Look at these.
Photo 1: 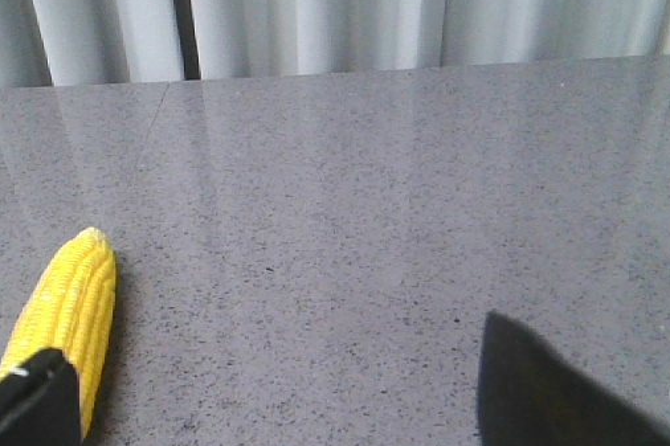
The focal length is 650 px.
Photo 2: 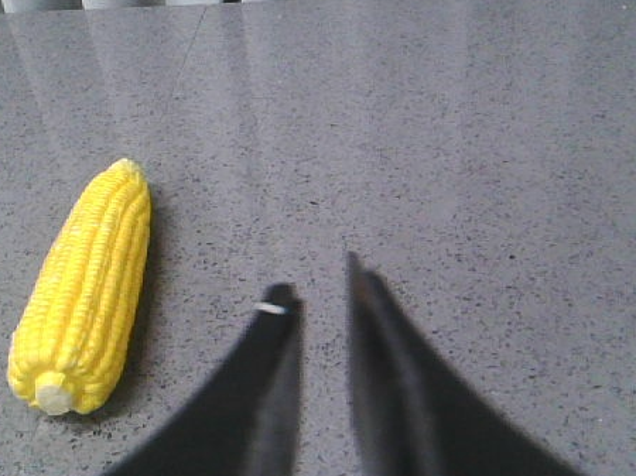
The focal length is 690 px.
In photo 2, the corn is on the left.
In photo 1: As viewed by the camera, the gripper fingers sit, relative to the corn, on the right.
